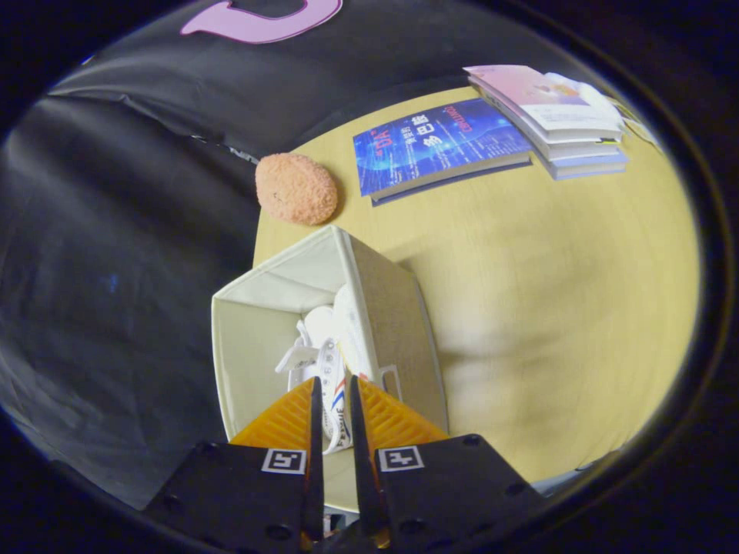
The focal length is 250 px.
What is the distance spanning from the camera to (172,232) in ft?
1.506

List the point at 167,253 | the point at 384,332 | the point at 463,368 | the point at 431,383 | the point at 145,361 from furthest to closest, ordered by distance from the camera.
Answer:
the point at 167,253 → the point at 145,361 → the point at 463,368 → the point at 431,383 → the point at 384,332

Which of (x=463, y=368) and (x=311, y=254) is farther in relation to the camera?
(x=463, y=368)

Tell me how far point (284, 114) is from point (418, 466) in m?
0.772

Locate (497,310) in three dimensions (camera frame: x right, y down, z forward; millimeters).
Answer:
(151, 43, 267)

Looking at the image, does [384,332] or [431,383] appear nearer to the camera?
[384,332]

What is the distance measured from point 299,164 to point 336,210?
0.376 feet

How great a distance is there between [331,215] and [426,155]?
0.201 m

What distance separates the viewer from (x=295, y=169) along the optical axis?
1.205 ft

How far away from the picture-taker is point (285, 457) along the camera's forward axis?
0.191 feet

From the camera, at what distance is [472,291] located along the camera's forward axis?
0.288 meters

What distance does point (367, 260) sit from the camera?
19.8cm

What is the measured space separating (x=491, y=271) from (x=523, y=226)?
80 mm

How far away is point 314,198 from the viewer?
14.25 inches

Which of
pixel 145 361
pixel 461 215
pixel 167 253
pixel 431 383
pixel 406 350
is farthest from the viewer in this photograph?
pixel 167 253

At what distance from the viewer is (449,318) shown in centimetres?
29.4

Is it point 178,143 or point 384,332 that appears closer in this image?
point 384,332

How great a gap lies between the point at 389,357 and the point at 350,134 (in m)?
0.519

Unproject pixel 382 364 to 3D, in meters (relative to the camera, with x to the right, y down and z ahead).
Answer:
(0.009, 0.064, 0.153)

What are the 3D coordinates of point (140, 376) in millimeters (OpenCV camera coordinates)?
(-482, 245, 329)

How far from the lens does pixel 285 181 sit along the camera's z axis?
36.6 cm

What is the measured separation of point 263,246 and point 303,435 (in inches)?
19.91

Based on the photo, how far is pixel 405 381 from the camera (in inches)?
6.92
